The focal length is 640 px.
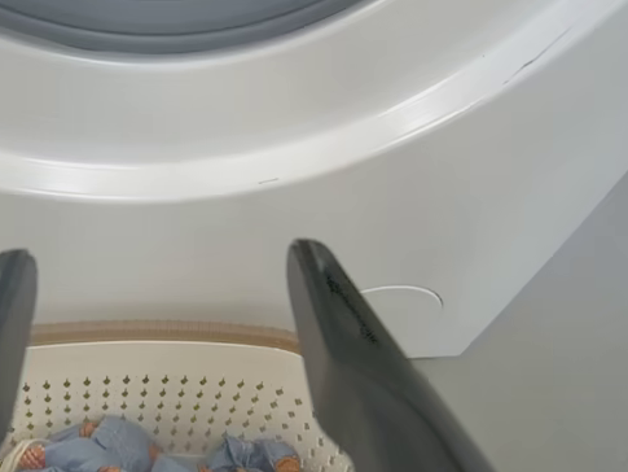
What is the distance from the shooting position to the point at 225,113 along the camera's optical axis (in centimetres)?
30.2

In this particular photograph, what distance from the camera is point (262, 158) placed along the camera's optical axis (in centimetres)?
32.5

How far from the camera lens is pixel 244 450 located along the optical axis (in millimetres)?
431

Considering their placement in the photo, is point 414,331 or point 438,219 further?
point 414,331

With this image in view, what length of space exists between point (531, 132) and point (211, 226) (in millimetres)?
170

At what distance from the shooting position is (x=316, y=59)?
292mm

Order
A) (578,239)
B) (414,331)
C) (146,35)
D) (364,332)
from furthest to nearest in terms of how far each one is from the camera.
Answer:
1. (578,239)
2. (414,331)
3. (146,35)
4. (364,332)

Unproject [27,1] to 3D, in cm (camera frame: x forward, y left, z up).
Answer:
(22.5, 11.0, 9.0)

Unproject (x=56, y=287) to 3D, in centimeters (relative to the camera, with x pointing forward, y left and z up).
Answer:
(34.8, 14.4, -3.1)

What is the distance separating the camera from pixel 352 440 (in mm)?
85

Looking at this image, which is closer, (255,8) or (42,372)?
(255,8)

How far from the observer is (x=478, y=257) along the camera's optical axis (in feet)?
1.444

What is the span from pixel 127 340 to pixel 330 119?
16.9 centimetres

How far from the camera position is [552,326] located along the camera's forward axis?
0.630 metres

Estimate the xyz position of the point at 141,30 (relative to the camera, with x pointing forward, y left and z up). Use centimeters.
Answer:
(25.2, 7.0, 8.5)

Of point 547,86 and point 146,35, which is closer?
point 146,35

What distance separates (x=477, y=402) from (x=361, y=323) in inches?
19.36

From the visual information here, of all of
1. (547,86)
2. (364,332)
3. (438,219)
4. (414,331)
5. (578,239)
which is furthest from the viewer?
(578,239)

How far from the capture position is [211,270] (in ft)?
1.235

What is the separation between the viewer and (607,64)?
0.319 meters

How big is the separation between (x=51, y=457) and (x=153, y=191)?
0.566ft

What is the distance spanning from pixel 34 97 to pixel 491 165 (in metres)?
0.238

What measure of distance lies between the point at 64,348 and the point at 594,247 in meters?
0.559
